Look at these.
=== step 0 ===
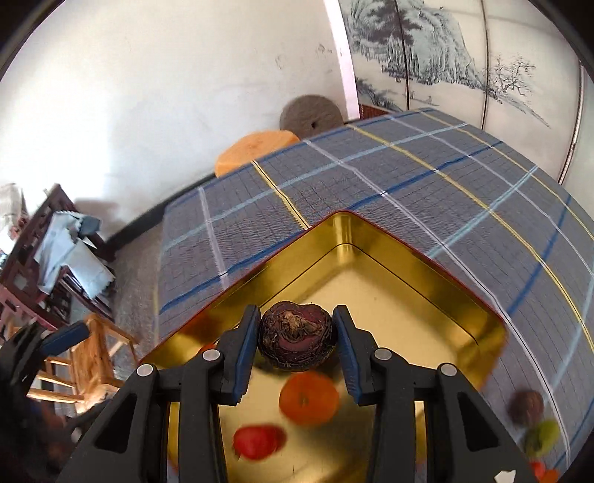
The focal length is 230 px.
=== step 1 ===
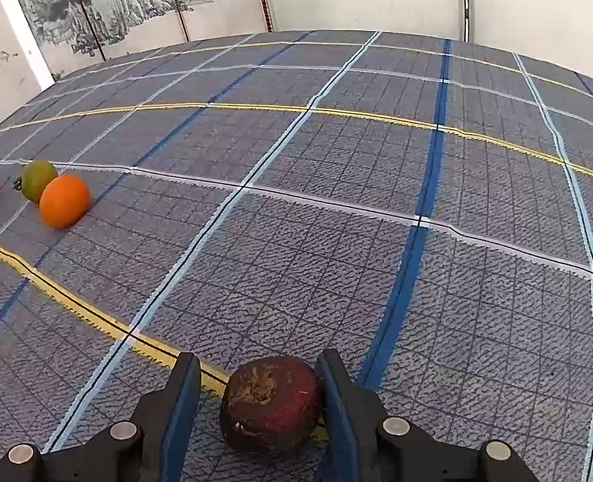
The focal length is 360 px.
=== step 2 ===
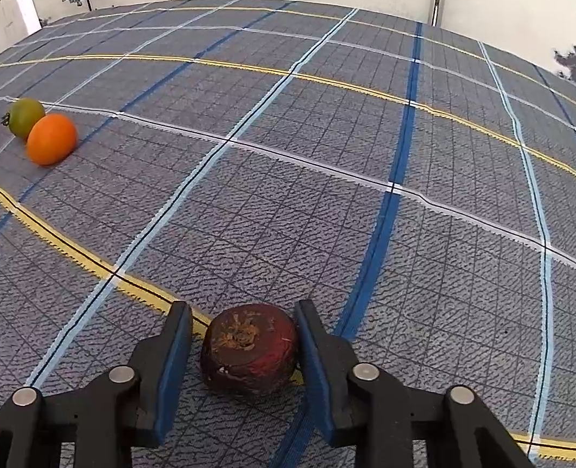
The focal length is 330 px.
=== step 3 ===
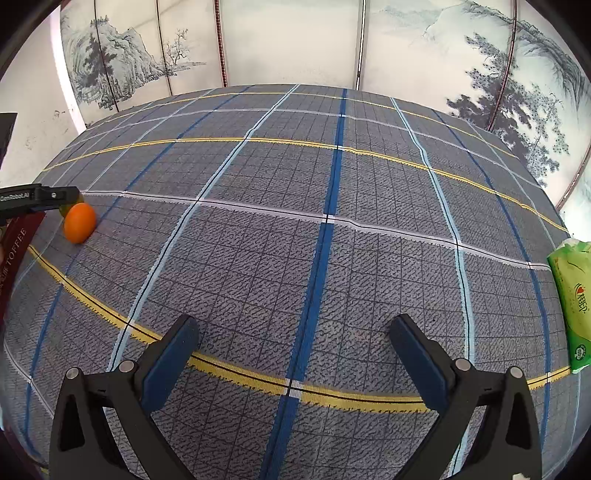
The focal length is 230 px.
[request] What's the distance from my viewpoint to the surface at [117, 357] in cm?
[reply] 9.6
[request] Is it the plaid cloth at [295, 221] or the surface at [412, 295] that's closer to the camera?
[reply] surface at [412, 295]
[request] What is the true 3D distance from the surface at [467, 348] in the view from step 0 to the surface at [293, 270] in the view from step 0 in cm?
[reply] 16.7
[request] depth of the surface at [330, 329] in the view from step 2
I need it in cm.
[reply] 12.9
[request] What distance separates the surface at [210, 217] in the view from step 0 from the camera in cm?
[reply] 31.7
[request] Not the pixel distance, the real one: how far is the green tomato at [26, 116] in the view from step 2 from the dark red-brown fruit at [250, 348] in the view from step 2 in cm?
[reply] 26.3
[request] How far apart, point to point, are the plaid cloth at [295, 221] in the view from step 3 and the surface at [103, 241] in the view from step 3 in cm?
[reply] 17.0
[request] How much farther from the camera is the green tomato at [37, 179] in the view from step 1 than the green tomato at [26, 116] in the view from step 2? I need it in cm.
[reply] 3.2
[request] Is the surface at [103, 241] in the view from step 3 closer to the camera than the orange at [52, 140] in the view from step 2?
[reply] yep
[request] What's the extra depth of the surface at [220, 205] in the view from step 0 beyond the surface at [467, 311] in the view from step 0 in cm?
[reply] 19.9
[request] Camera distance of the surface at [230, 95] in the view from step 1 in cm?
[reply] 32.7
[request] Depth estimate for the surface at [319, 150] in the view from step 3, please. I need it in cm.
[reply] 21.7
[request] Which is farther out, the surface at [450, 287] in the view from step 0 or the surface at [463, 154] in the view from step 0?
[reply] surface at [463, 154] in the view from step 0
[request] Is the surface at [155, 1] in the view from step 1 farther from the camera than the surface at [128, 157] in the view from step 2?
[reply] yep
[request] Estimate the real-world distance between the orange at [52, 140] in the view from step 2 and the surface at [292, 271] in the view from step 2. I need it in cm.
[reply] 18.2
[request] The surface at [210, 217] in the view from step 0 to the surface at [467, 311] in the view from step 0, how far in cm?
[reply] 32.8
